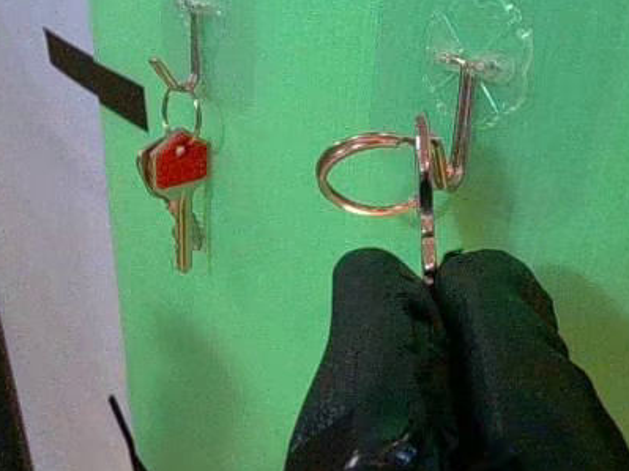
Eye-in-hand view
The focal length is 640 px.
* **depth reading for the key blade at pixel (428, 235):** 5 in.
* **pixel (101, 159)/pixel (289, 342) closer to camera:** Pixel (289, 342).
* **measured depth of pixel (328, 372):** 3 in.
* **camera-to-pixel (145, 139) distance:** 10 in.
